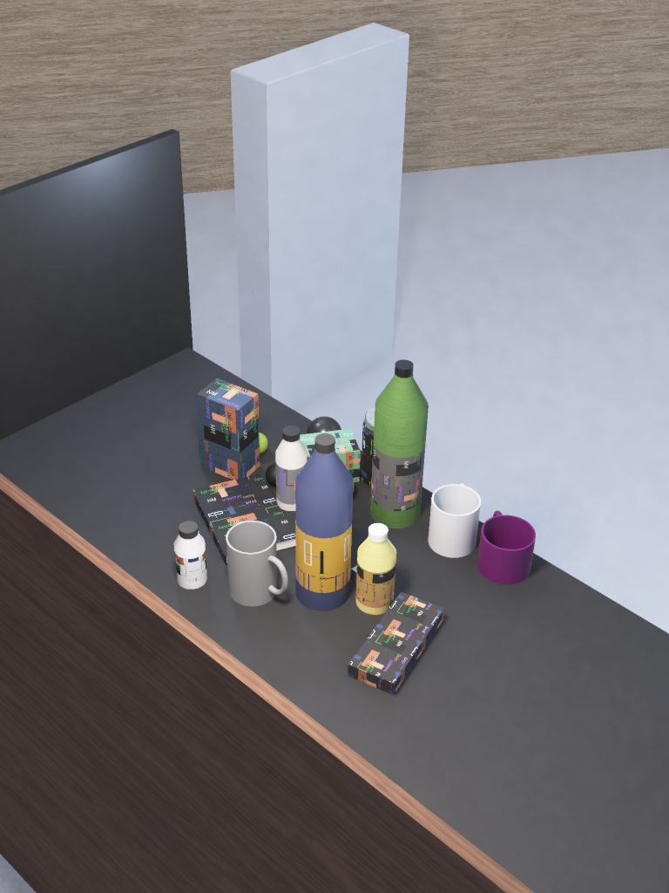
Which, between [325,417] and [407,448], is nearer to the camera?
[407,448]

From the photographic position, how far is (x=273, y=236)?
3462 mm

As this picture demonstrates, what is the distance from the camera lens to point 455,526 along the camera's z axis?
2014 mm

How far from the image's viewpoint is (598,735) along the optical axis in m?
1.760

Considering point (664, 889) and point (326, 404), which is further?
point (326, 404)

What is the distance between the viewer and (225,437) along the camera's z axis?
216.2cm

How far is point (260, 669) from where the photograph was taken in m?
1.850

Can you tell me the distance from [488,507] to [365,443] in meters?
1.449

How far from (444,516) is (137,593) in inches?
25.10

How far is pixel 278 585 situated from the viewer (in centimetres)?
199.6

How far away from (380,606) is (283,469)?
310mm

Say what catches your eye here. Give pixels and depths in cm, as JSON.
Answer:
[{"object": "mug", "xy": [253, 568], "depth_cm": 190.7}, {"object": "box", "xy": [395, 643], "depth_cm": 186.2}]

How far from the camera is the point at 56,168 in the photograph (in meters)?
4.933

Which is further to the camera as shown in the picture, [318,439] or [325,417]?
[325,417]

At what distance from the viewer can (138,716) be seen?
1.709 m

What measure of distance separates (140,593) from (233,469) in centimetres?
66.9

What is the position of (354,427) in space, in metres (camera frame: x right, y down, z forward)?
(0.065, -0.059, 3.836)

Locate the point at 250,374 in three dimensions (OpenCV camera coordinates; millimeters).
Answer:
(-264, -225, 3815)
